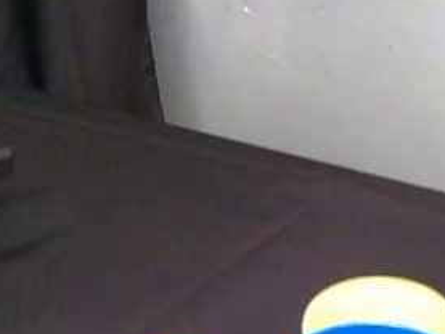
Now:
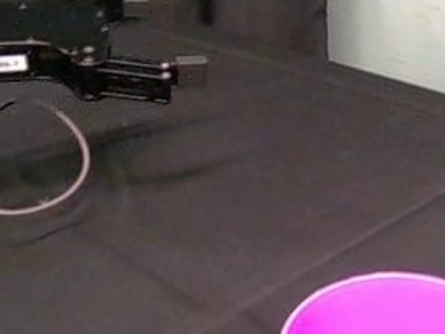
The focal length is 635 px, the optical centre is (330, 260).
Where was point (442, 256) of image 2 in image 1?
[246, 308]
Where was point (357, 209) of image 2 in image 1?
[173, 272]
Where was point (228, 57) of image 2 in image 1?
[56, 124]
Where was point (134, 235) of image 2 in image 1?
out of view
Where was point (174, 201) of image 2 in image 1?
out of view
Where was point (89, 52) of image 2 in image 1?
out of view
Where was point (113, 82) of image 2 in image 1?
out of view
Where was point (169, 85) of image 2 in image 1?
out of view
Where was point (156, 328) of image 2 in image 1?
out of view
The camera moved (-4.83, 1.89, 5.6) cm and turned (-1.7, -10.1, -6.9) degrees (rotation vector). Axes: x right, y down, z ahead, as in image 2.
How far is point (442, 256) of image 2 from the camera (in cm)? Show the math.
Same point in image 1: (246, 308)
Lens distortion: small
Corrected for the turn = (246, 308) rotated by (1.7, 10.1, 6.9) degrees = (354, 285)
Parallax in x = 354 - 442 = -88 px
Pixels from centre = 354 - 330 = 24 px
Depth = (focal length * move right - pixels from centre * move ahead) / parallax = (635 * (-4.83) - 24 * 5.6) / (-88) = (-3067.05 - 134.4) / (-88) = -3201.45 / (-88) = 36.4 cm
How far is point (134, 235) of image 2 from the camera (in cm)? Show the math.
Same point in image 1: out of view, so can't triangulate
Estimated depth ≈ 38.3 cm
